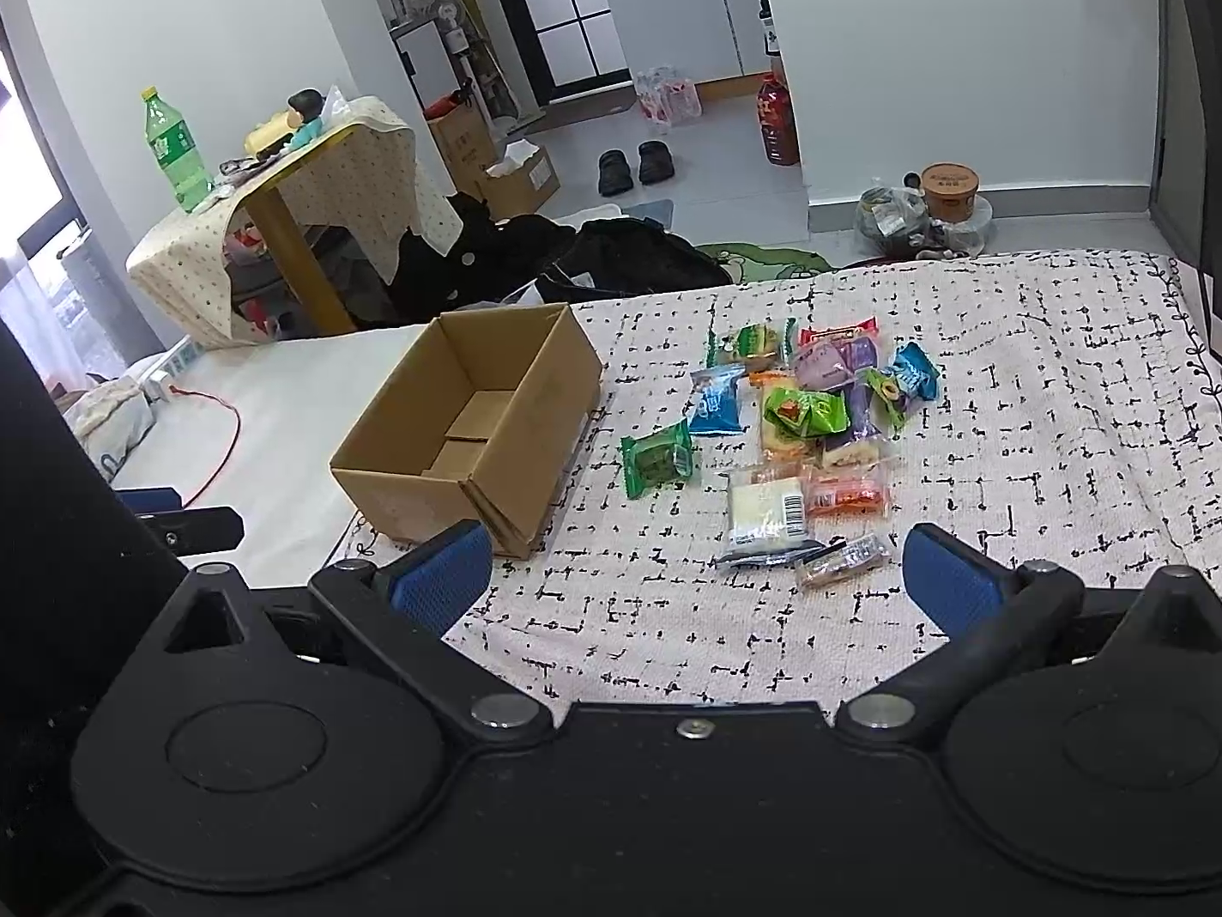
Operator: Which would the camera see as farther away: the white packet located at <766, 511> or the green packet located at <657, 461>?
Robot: the green packet
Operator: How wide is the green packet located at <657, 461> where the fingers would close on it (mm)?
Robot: approximately 57 mm
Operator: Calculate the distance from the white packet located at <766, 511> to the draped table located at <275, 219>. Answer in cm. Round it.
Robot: approximately 107 cm
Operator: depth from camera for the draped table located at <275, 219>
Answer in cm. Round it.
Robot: approximately 98 cm
